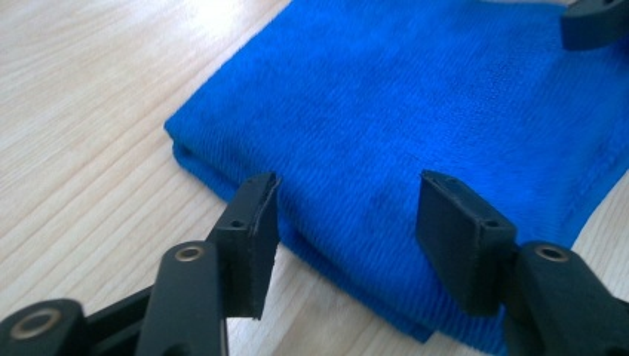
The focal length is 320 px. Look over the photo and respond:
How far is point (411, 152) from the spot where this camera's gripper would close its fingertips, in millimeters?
31

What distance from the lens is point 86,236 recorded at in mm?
138

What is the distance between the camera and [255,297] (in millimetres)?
72

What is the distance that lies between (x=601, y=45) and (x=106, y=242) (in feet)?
0.676

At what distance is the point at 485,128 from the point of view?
12.5cm

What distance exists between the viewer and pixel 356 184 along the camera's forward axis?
0.401 ft

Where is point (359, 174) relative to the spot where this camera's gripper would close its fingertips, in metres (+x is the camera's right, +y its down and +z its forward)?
(0.008, -0.009, 0.011)

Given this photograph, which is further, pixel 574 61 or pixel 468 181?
pixel 574 61

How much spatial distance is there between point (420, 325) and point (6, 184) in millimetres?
192

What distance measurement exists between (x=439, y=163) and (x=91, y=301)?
0.472 ft

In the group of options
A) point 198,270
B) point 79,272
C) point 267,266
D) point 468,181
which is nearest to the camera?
point 198,270

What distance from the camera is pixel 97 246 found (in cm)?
13.6

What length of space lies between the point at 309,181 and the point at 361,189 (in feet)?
0.079

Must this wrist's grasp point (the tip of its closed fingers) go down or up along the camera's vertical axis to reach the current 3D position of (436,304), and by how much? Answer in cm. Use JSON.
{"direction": "down", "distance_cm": 2.8}

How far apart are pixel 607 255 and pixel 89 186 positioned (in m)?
0.226

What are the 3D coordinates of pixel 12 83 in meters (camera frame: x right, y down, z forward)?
(-0.168, -0.052, 0.178)

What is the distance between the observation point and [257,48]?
0.151 meters

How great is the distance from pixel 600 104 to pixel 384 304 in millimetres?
129

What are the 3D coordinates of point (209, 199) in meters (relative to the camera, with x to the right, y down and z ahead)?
(-0.047, 0.010, 0.144)

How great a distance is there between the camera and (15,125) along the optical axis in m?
0.165

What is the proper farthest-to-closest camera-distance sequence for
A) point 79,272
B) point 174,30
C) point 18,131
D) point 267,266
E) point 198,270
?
1. point 174,30
2. point 18,131
3. point 79,272
4. point 267,266
5. point 198,270

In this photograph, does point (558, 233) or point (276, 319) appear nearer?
point (558, 233)

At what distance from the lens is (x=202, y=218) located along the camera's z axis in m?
0.140

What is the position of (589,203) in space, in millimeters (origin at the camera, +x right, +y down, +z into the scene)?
(106, 10, 123)

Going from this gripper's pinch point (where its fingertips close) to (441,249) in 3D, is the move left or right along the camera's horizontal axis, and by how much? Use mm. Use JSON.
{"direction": "right", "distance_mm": 23}

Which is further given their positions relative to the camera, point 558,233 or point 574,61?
point 574,61

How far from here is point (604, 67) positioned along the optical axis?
0.477 ft
